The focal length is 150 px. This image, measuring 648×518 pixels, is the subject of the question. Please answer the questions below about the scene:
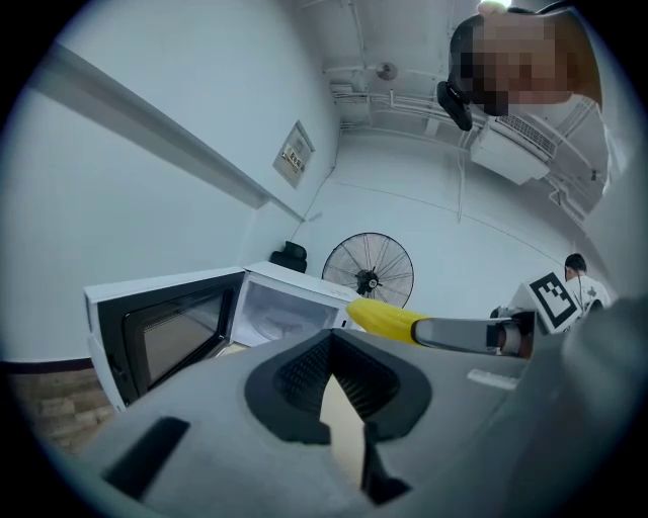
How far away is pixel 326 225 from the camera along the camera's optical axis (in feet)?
6.142

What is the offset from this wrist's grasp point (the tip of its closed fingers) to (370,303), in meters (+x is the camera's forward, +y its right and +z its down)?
(0.068, 0.045, 0.003)

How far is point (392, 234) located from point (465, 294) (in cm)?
108.9

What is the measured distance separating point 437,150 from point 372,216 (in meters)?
1.378

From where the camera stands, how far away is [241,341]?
0.404 metres

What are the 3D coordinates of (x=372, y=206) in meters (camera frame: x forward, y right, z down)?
(1.744, 0.546, -0.603)

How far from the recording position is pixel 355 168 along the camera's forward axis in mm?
1860

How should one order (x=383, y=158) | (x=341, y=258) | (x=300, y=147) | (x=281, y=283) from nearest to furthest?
(x=281, y=283)
(x=341, y=258)
(x=300, y=147)
(x=383, y=158)

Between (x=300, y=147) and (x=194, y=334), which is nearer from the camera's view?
(x=194, y=334)

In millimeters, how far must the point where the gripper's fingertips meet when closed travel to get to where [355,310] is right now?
74

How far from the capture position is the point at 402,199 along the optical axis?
5.402ft

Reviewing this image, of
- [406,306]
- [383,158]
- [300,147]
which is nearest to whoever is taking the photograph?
[300,147]

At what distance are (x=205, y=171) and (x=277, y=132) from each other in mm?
648

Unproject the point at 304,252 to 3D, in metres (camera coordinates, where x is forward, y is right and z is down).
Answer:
(1.792, -0.263, -0.055)

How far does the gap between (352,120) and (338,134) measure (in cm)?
29.0

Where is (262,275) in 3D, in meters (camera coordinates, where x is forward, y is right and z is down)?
(0.409, -0.179, 0.053)

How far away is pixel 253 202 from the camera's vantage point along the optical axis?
1.253 meters

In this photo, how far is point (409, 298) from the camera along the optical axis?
1.499 meters

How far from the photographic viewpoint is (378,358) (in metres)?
0.064

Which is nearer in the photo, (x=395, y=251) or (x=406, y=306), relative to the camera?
(x=395, y=251)

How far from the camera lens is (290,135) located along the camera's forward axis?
116.3cm

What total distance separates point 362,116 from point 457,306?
8.658ft

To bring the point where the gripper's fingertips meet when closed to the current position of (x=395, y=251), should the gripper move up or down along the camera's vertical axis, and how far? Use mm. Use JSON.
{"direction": "up", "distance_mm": 99}

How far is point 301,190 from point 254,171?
0.673 metres

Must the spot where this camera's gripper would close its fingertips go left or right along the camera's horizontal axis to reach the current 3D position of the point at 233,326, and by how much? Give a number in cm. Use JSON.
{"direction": "left", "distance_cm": 28.3}

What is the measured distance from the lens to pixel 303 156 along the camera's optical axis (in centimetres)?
144.9
